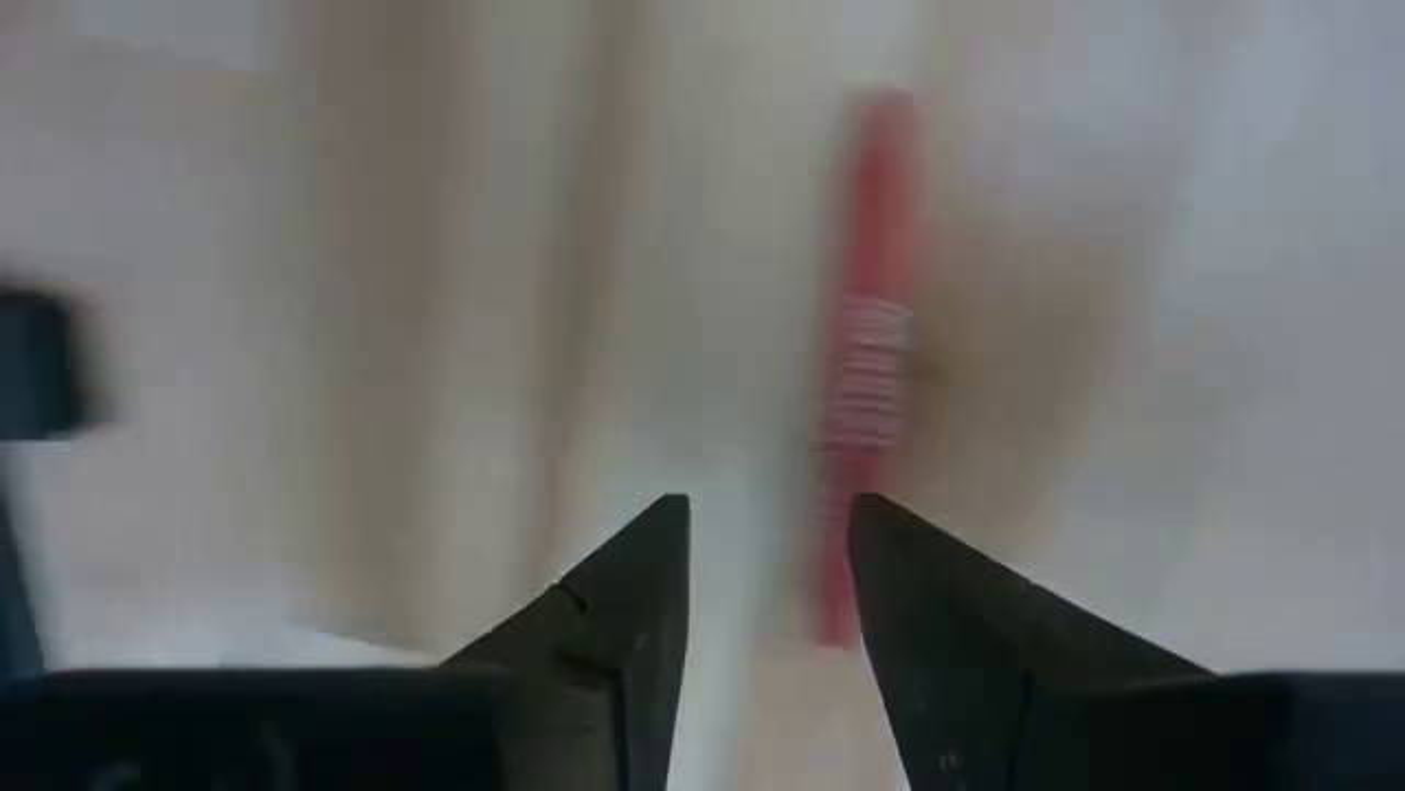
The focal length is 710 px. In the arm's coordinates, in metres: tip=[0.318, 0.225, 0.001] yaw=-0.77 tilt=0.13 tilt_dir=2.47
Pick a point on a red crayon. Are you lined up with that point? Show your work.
Red crayon: pixel (863, 440)
Going straight down, the gripper lands at: (773, 484)
Offset right in the image ≈ 0.014 m
Offset up in the image ≈ 0.008 m
Image right, in the arm's axes = (cos(yaw), sin(yaw)) = (cos(-0.77), sin(-0.77)) = (0.718, -0.696)
Image up, in the arm's axes = (-sin(yaw), cos(yaw)) = (0.696, 0.718)
Move = offset right · image right + offset up · image up = 0.014 · (0.718, -0.696) + 0.008 · (0.696, 0.718) = (0.016, -0.004) m
Target = tip + move = (0.318, 0.225) + (0.016, -0.004) = (0.334, 0.221) m
Length of the move = √(0.016² + (-0.004)²) = 0.016 m
Lined up (within 0.02 m)? 0.016 < 0.02, so yes
